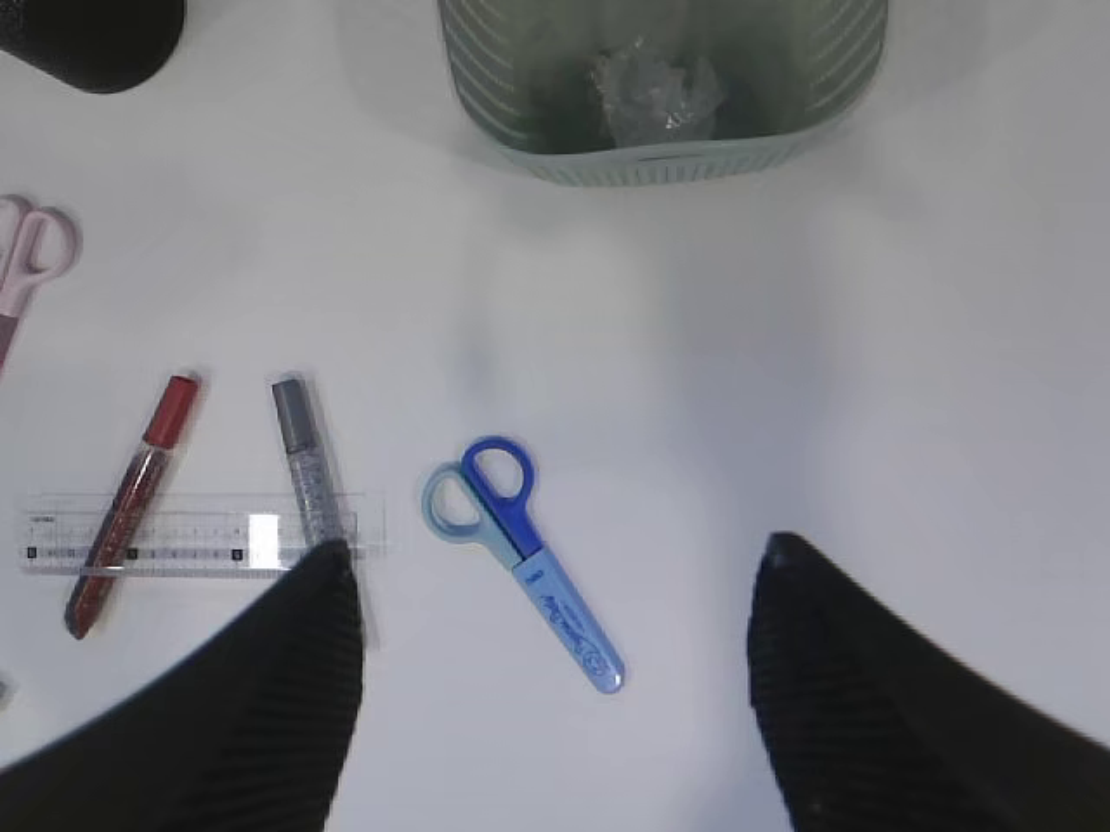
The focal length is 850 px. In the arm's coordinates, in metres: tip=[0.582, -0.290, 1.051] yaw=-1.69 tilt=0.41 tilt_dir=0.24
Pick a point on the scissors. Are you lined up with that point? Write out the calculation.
Scissors: pixel (503, 527)
Where the gripper would land: (625, 414)
Offset right in the picture: about -0.053 m
Offset up in the picture: about -0.051 m
Picture right, in the arm's axes = (cos(yaw), sin(yaw)) = (cos(-1.69), sin(-1.69)) = (-0.119, -0.993)
Picture up, in the arm's axes = (-sin(yaw), cos(yaw)) = (0.993, -0.119)
Move = offset right * picture right + offset up * picture up = -0.053 * (-0.119, -0.993) + (-0.051) * (0.993, -0.119) = (-0.044, 0.059) m
New position = tip + move = (0.582, -0.290) + (-0.044, 0.059) = (0.538, -0.231) m
Length of the move = sqrt((-0.044)^2 + 0.059^2) = 0.074 m
Lined up (within 0.02 m)? 0.074 >= 0.02, so no
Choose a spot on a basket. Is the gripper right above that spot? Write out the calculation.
Basket: pixel (803, 59)
Where the gripper would land: (625, 414)
Offset right in the picture: about 0.074 m
Offset up in the picture: about 0.152 m
Picture right, in the arm's axes = (cos(yaw), sin(yaw)) = (cos(-1.69), sin(-1.69)) = (-0.119, -0.993)
Picture up, in the arm's axes = (-sin(yaw), cos(yaw)) = (0.993, -0.119)
Move = offset right * picture right + offset up * picture up = 0.074 * (-0.119, -0.993) + 0.152 * (0.993, -0.119) = (0.142, -0.092) m
New position = tip + move = (0.582, -0.290) + (0.142, -0.092) = (0.724, -0.382) m
Length of the move = sqrt(0.142^2 + (-0.092)^2) = 0.169 m
Lined up (within 0.02 m)? 0.169 >= 0.02, so no
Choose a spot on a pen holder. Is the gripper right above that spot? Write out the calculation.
Pen holder: pixel (97, 44)
Where the gripper would land: (625, 414)
Offset right in the picture: about -0.228 m
Offset up in the picture: about 0.161 m
Picture right, in the arm's axes = (cos(yaw), sin(yaw)) = (cos(-1.69), sin(-1.69)) = (-0.119, -0.993)
Picture up, in the arm's axes = (-sin(yaw), cos(yaw)) = (0.993, -0.119)
Move = offset right * picture right + offset up * picture up = -0.228 * (-0.119, -0.993) + 0.161 * (0.993, -0.119) = (0.187, 0.207) m
New position = tip + move = (0.582, -0.290) + (0.187, 0.207) = (0.769, -0.083) m
Length of the move = sqrt(0.187^2 + 0.207^2) = 0.279 m
Lined up (within 0.02 m)? 0.279 >= 0.02, so no
